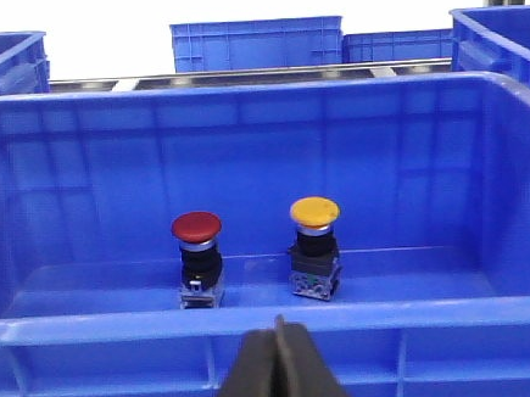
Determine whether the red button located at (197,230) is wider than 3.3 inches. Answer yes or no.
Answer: No
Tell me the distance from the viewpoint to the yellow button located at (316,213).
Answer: Seen from the camera, the yellow button located at (316,213) lies at a depth of 18.4 inches.
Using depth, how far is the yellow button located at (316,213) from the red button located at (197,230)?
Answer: The distance from the yellow button located at (316,213) to the red button located at (197,230) is 3.6 inches.
